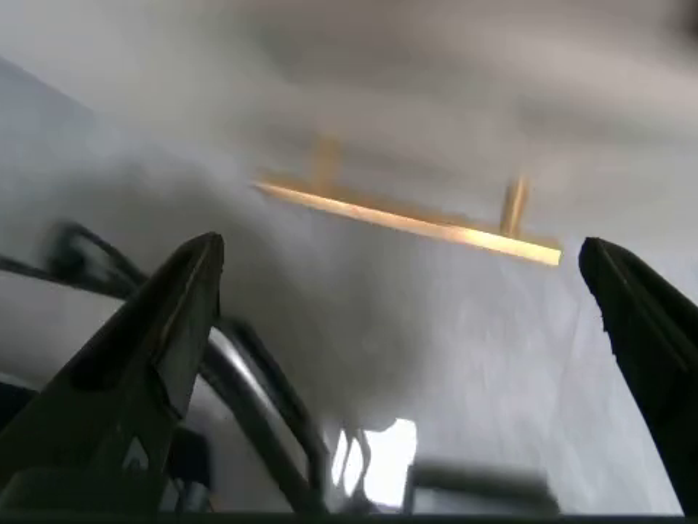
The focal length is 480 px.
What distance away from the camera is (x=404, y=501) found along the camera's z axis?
65.1 cm

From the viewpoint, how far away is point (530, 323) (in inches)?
25.19

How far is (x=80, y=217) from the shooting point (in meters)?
0.665

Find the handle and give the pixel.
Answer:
(409, 220)

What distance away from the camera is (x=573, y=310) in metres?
0.638

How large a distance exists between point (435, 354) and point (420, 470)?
160 millimetres

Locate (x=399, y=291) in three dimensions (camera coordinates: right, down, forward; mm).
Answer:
(68, 39, 645)

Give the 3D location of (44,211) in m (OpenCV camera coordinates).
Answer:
(-0.412, -0.068, 0.666)

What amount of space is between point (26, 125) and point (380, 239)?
503 millimetres

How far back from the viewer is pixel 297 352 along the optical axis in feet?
2.159

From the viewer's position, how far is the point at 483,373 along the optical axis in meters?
0.642

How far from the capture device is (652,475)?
2.071 feet

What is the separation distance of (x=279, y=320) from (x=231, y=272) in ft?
0.302

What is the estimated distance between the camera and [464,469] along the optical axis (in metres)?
0.641

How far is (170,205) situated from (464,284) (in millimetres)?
410
